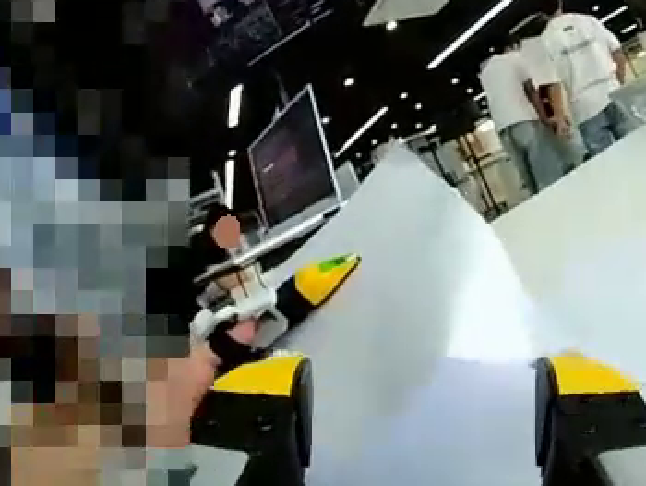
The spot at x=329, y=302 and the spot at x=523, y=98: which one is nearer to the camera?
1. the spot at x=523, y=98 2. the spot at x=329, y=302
2
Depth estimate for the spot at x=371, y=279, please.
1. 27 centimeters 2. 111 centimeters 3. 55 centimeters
1
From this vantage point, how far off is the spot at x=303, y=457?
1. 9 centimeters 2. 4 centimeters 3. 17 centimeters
1
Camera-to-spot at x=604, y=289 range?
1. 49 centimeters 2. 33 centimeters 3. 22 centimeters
3
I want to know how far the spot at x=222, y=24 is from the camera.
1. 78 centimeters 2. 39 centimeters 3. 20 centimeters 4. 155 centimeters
1
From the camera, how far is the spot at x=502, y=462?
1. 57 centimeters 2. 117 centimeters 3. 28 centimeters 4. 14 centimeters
4
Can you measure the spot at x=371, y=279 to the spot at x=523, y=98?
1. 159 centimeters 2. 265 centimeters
2
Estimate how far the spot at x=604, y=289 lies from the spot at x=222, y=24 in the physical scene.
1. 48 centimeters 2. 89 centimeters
2
